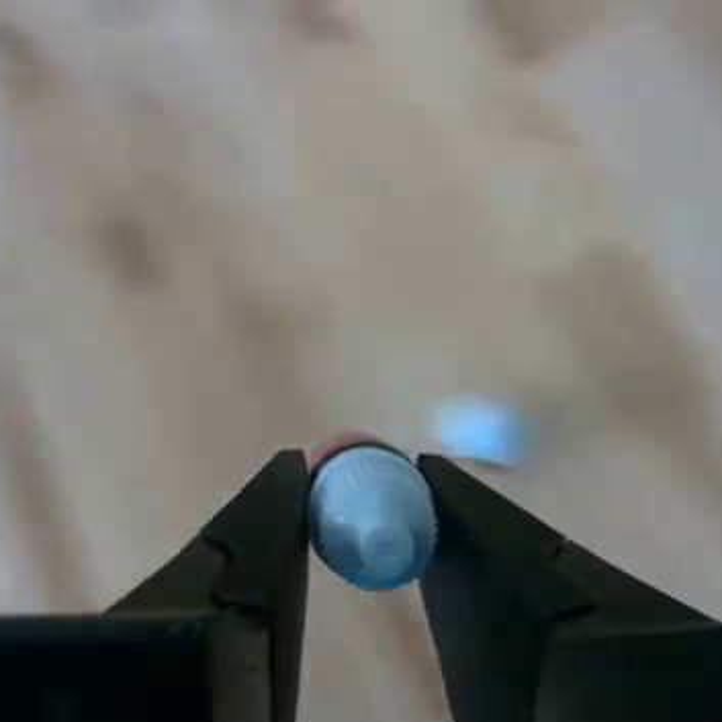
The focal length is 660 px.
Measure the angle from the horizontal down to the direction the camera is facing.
71°
